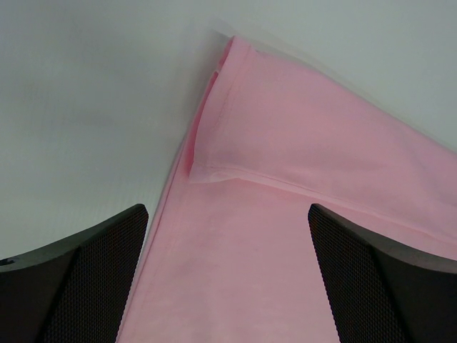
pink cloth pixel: x=285, y=143
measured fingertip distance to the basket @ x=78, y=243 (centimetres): not in frame
